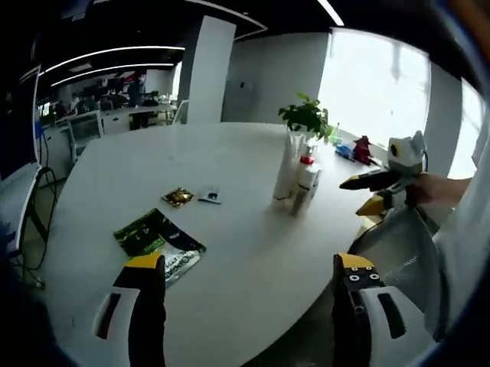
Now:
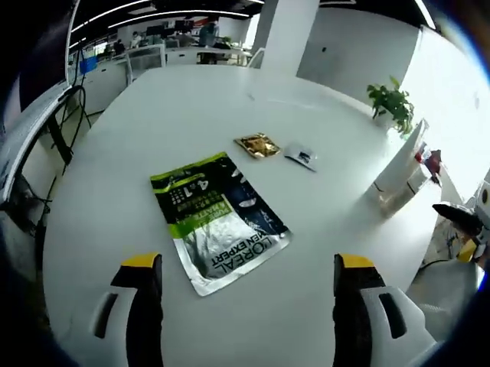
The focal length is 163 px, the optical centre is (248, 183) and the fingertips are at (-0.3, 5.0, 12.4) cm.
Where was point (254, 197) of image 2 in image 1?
[178, 231]
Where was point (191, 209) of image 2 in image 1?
[141, 246]
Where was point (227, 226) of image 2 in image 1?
[165, 251]
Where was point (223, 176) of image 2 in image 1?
[157, 223]
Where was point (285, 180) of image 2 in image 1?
[198, 215]
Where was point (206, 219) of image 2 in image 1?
[151, 250]
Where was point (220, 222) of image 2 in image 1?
[160, 249]
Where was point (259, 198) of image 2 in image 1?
[181, 231]
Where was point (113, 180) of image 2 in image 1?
[88, 239]
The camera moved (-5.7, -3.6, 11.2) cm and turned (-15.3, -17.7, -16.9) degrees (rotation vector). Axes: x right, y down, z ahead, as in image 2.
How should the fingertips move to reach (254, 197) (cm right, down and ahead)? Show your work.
Same point in image 1: (178, 231)
Lens distortion: too large to triangulate
Estimated depth ≈ 20.2 cm
Right of the camera = (x − centre x) × depth ÷ focal length = (254 − 248) × 20.2 ÷ 163 = 0.7 cm
Down from the camera = (y − centre y) × depth ÷ focal length = (197 − 183) × 20.2 ÷ 163 = 1.7 cm
From the fingertips = (right, down, depth) − fingertips = (0.7, 1.7, 20.2) − (-0.3, 5.0, 12.4) = (1.0, -3.3, 7.8) cm
Between the fingers? no
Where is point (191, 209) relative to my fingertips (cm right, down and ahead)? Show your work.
Same point in image 1: (141, 246)
Lens distortion: too large to triangulate
Estimated depth ≈ 17.5 cm
Right of the camera ≈ -6.5 cm
Down from the camera ≈ 2.9 cm
From the fingertips = (right, down, depth) − fingertips = (-6.5, 2.9, 17.5) − (-0.3, 5.0, 12.4) = (-6.2, -2.1, 5.1) cm
Between the fingers? no
